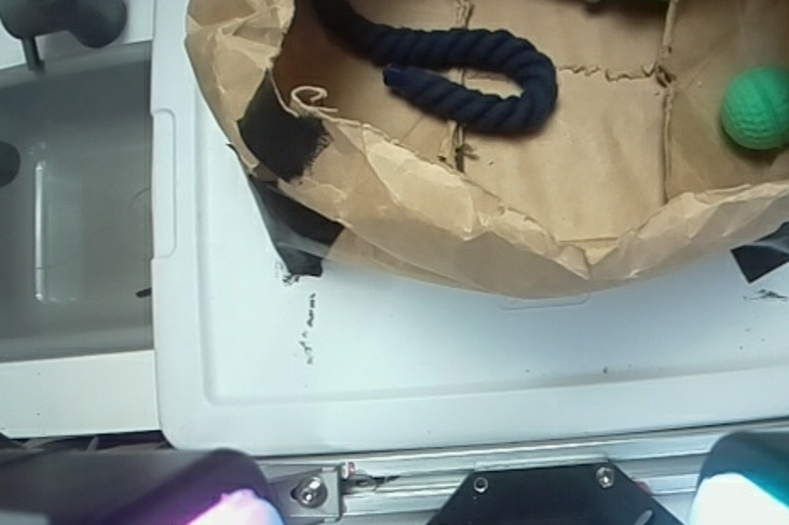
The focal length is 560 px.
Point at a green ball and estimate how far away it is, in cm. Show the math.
Location: (764, 105)
Edge pixels: (764, 68), (764, 149)
Span in pixels = 149 − 68 = 81 px
Real span ≈ 3.8 cm
Depth = focal length × real span / span in pixels = 560 × 3.8 / 81 = 26.3 cm
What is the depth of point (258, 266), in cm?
29.6
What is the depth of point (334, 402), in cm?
28.6
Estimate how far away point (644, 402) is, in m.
0.28
